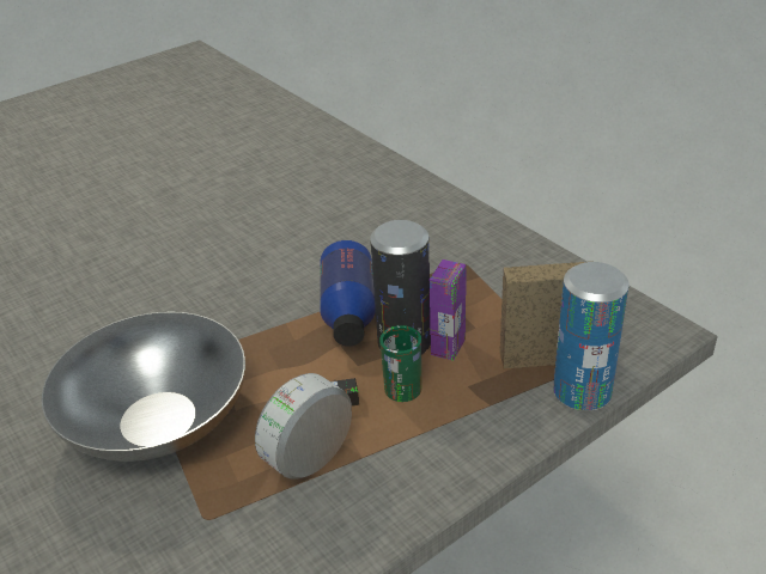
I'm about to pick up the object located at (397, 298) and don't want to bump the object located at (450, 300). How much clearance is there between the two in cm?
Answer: about 0.4 cm
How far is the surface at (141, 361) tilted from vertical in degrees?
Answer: about 52°
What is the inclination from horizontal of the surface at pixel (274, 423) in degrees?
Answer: about 47°
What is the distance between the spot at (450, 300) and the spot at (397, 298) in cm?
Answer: about 4.9 cm
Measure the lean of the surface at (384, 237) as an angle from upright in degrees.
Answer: about 89°
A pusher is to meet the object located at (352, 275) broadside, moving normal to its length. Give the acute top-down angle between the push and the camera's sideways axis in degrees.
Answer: about 1°
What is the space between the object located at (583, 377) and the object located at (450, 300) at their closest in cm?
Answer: about 9.9 cm
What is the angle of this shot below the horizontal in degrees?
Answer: about 38°
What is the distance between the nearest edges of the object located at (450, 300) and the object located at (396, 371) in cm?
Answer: about 3.4 cm
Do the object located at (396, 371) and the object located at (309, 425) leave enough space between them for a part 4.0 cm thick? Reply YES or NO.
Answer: YES
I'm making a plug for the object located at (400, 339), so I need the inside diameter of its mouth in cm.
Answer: about 3.2 cm
